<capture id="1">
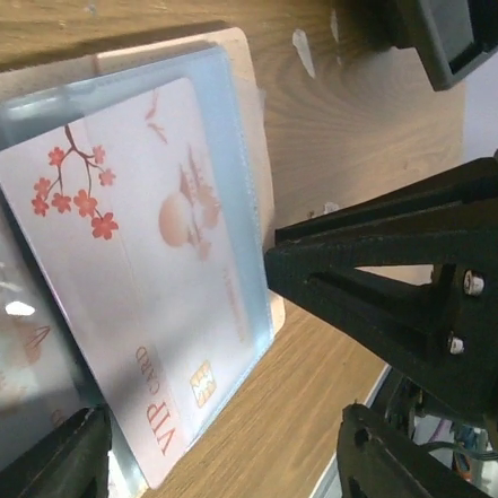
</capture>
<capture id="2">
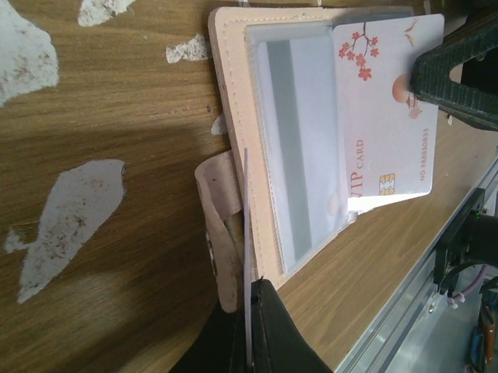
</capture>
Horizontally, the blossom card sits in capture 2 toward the right.
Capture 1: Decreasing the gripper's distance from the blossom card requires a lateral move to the left.
